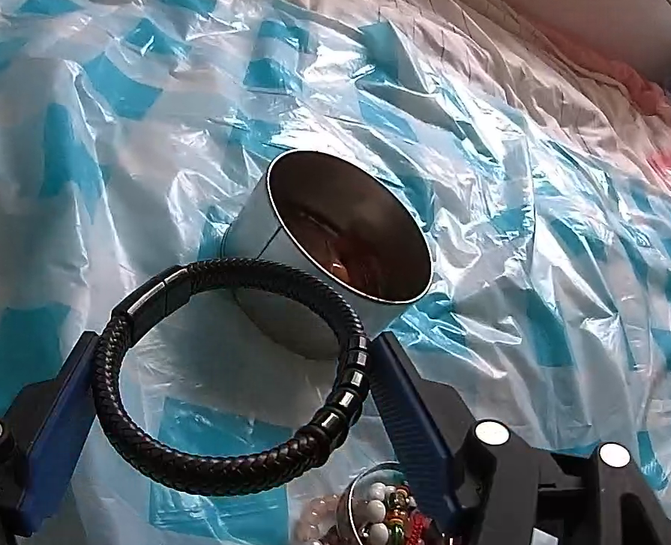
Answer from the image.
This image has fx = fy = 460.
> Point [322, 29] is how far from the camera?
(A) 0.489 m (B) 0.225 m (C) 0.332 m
A
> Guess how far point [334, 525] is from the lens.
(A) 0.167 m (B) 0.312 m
A
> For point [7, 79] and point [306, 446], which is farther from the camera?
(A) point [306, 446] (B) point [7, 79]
B
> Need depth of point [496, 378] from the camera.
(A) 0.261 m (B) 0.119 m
A
